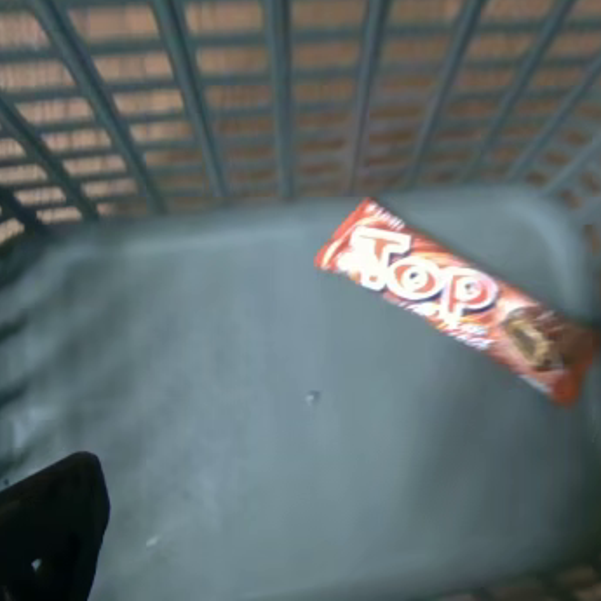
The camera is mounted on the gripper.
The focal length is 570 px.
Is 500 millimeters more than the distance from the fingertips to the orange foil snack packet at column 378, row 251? yes
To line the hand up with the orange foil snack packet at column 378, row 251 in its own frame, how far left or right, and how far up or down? right 3 millimeters / down 53 millimeters
